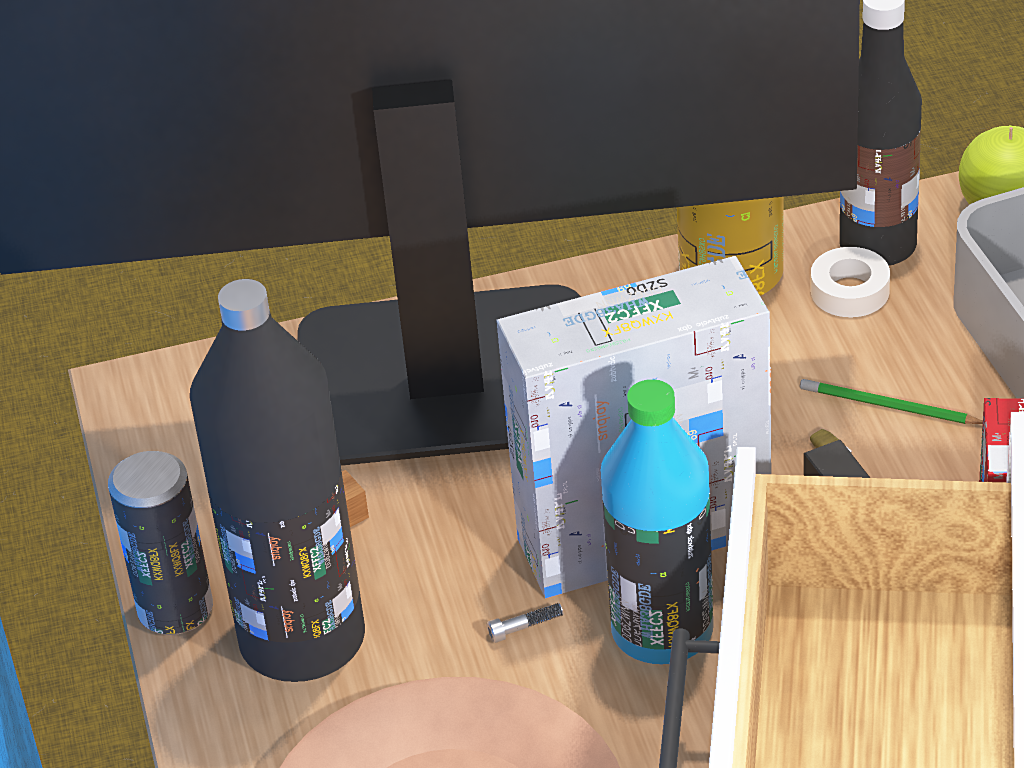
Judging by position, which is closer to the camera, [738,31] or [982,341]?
[738,31]

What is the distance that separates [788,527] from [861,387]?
0.236 m

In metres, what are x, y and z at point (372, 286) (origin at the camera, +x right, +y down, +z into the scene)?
(-0.171, -0.120, 3.566)

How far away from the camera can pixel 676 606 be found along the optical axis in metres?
1.921

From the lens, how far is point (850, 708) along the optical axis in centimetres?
189.6

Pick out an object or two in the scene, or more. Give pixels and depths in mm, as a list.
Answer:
- monitor [405, 153]: 1995 mm
- bottle [656, 529]: 1869 mm

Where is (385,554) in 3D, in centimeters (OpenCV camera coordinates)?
(-8.9, 12.0, 205.1)

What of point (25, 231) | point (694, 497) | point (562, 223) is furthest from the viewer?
point (562, 223)

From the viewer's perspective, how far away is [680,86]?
78.98 inches

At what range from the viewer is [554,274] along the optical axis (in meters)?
2.258

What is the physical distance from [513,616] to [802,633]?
201 millimetres

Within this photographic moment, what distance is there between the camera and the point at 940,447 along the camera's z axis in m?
2.091

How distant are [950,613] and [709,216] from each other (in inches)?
14.89

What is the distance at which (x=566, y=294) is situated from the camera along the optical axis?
2225mm

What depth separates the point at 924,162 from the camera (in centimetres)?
366.8

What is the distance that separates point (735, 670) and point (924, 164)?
199.1 centimetres

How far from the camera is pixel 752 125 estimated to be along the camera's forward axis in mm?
2034

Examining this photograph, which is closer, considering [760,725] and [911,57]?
[760,725]
